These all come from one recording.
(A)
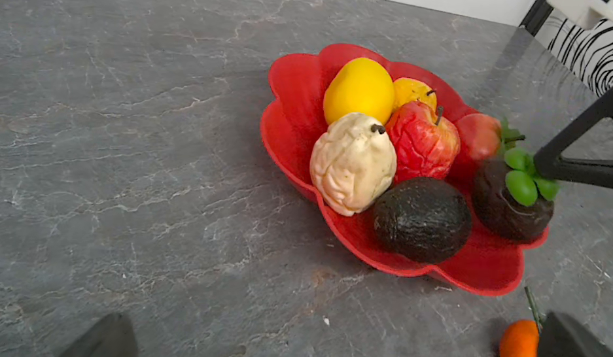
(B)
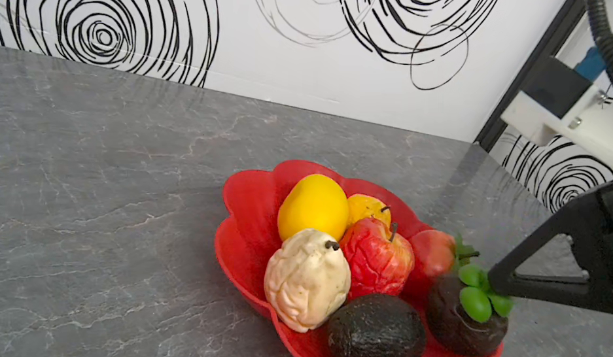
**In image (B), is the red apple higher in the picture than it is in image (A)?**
no

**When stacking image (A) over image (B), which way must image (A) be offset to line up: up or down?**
down

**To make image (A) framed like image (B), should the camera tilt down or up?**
up

